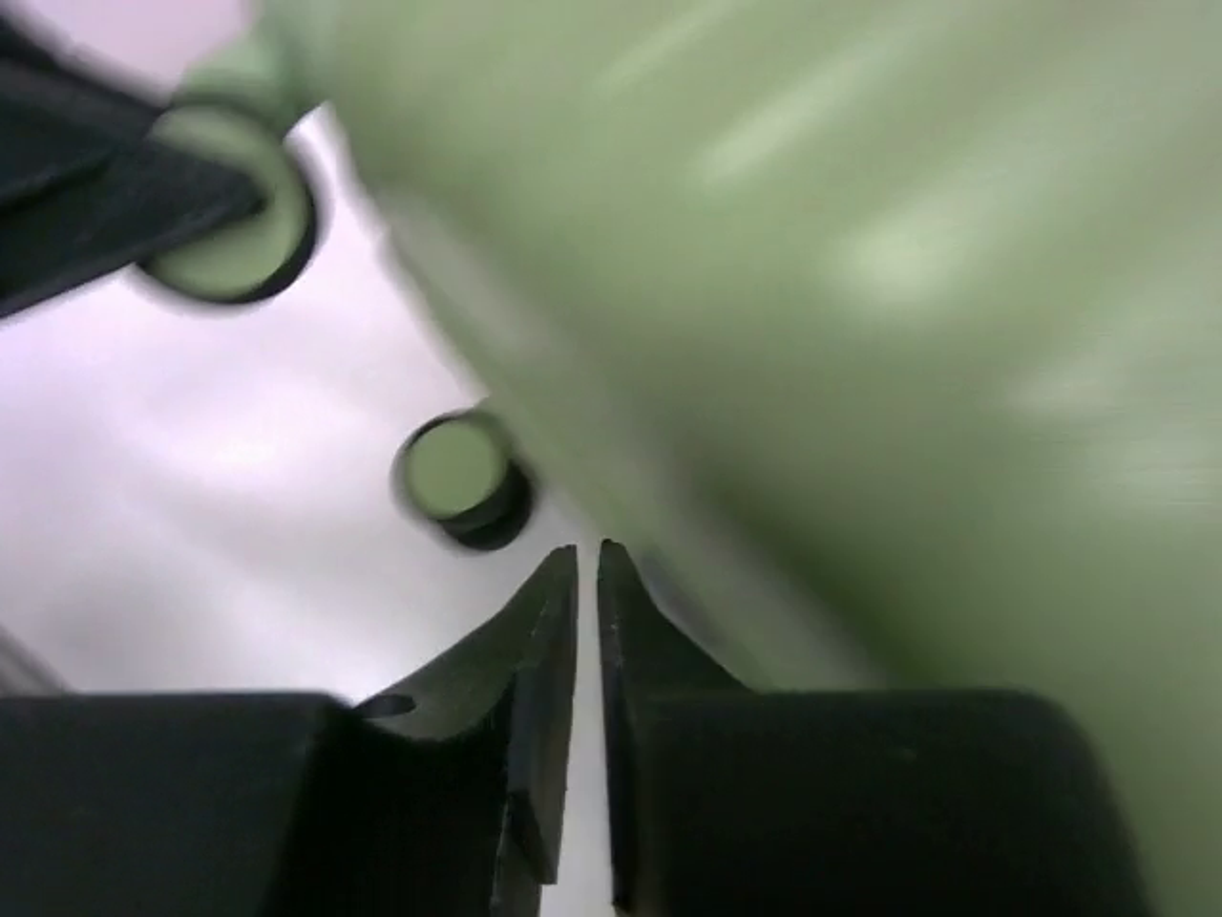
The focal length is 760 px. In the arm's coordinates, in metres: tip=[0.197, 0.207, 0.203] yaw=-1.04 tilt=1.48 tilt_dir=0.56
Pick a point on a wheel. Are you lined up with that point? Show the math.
Wheel: pixel (461, 478)
Spot straight below the gripper: (713, 767)
Error right in the picture: about -0.099 m
Error up in the picture: about 0.120 m
Picture right, in the arm's axes = (cos(yaw), sin(yaw)) = (cos(-1.04), sin(-1.04)) = (0.506, -0.862)
Picture up, in the arm's axes = (-sin(yaw), cos(yaw)) = (0.862, 0.506)
Move = error right * picture right + error up * picture up = -0.099 * (0.506, -0.862) + 0.120 * (0.862, 0.506) = (0.053, 0.146) m
Target = tip + move = (0.197, 0.207) + (0.053, 0.146) = (0.250, 0.353) m
Length of the move = sqrt(0.053^2 + 0.146^2) = 0.155 m
Lined up (within 0.02 m)? 0.155 >= 0.02, so no
